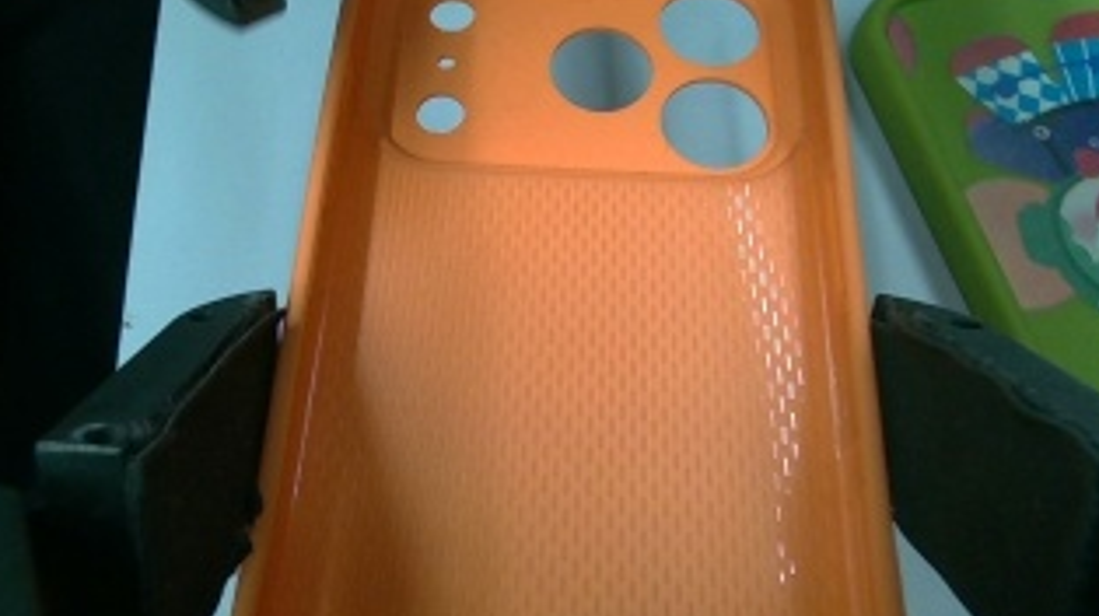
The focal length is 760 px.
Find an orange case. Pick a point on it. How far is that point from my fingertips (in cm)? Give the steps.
Where the fingertips would meet: at (553, 320), depth: about 11.2 cm
Orange case: at (579, 516), depth: about 8.5 cm
Forward = object depth - fingertip depth = 8.5 - 11.2 = -2.7 cm
Right of the fingertips: about 0.1 cm
Down from the fingertips: about 2.0 cm
Total distance = sqrt(forward^2 + right^2 + down^2) = sqrt((-2.7)^2 + 0.1^2 + 2.0^2) = 3.4 cm
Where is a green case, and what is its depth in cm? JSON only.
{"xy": [1041, 57], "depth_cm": 17.5}
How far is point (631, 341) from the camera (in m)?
0.091
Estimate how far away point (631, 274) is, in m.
0.094
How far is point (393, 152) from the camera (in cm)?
10.2
